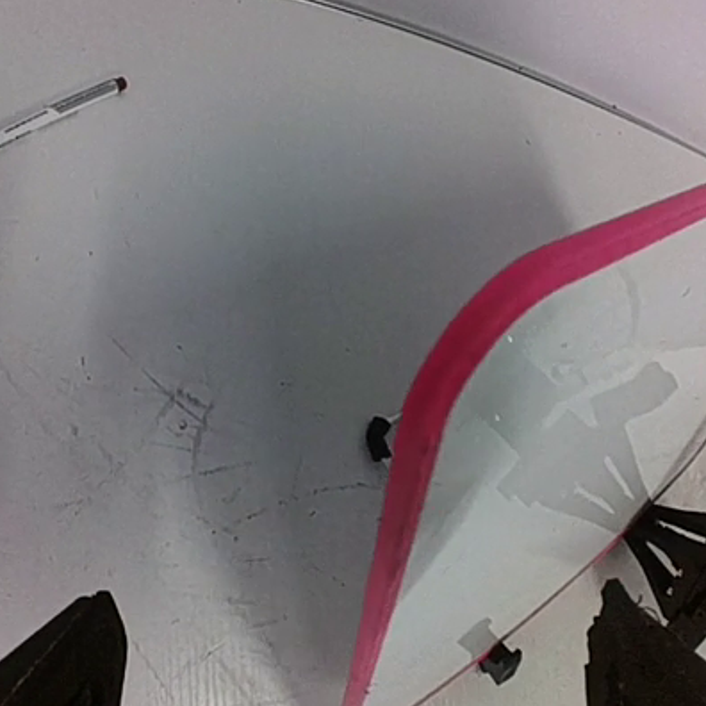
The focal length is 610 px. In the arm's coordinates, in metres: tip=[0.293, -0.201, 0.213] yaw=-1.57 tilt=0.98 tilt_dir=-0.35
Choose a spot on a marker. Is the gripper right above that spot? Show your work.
Marker: pixel (29, 129)
Going straight down, the gripper lands at: (161, 599)
Error right in the image ≈ -0.123 m
Error up in the image ≈ 0.257 m
Image right, in the arm's axes = (cos(yaw), sin(yaw)) = (cos(-1.57), sin(-1.57)) = (0.001, -1.000)
Image up, in the arm's axes = (-sin(yaw), cos(yaw)) = (1.000, 0.001)
Move = error right × image right + error up × image up = -0.123 × (0.001, -1.000) + 0.257 × (1.000, 0.001) = (0.257, 0.123) m
New position = tip + move = (0.293, -0.201) + (0.257, 0.123) = (0.550, -0.078) m
Length of the move = √(0.257² + 0.123²) = 0.285 m
Lined up (within 0.02 m)? 0.285 ≥ 0.02, so no
